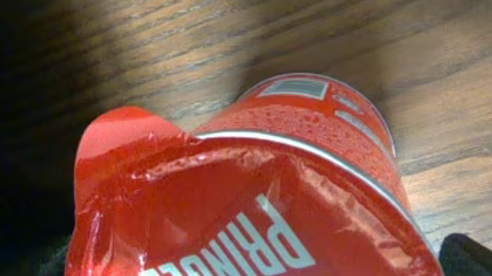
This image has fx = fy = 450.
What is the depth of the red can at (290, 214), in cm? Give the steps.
Physical size: about 5.3 cm
Endpoints: (77, 214), (407, 214)
Apparent size = 407 - 77 = 330 px
Distance from the camera = focal length * physical size / apparent size = 450 * 5.3 / 330 = 7.2 cm
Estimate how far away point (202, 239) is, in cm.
6.8
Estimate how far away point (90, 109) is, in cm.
18.7
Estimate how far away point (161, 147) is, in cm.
7.3
